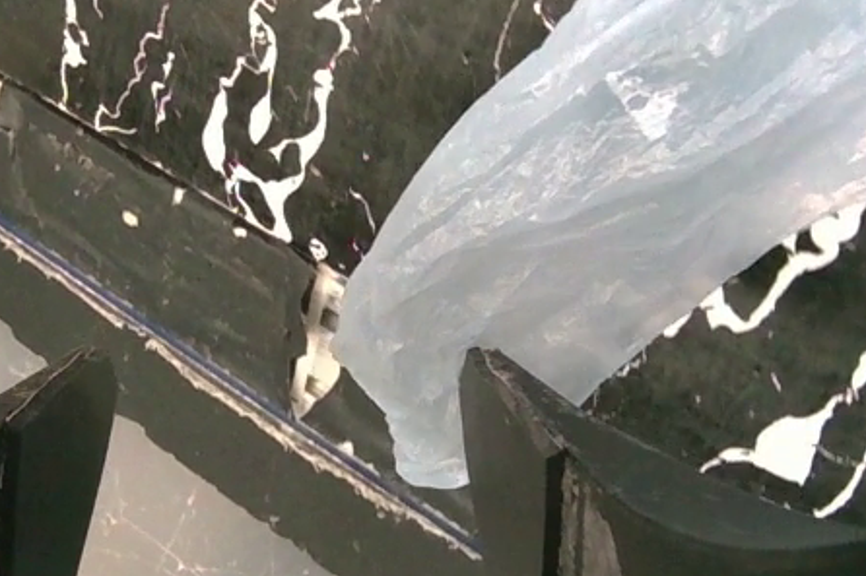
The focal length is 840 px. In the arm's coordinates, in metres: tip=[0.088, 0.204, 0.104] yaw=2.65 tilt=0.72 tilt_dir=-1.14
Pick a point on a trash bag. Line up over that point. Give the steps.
Trash bag: at (859, 28)
Going straight down, the gripper lands at: (496, 204)
Error right in the picture ≈ 0.070 m
Error up in the picture ≈ 0.055 m
Picture right, in the arm's axes = (cos(yaw), sin(yaw)) = (cos(2.65), sin(2.65)) = (-0.882, 0.472)
Picture up, in the arm's axes = (-sin(yaw), cos(yaw)) = (-0.472, -0.882)
Move = error right × picture right + error up × picture up = 0.070 × (-0.882, 0.472) + 0.055 × (-0.472, -0.882) = (-0.088, -0.015) m
New position = tip + move = (0.088, 0.204) + (-0.088, -0.015) = (0.000, 0.189) m
Length of the move = √((-0.088)² + (-0.015)²) = 0.089 m
Lined up already (within 0.02 m)? 0.089 ≥ 0.02, so no
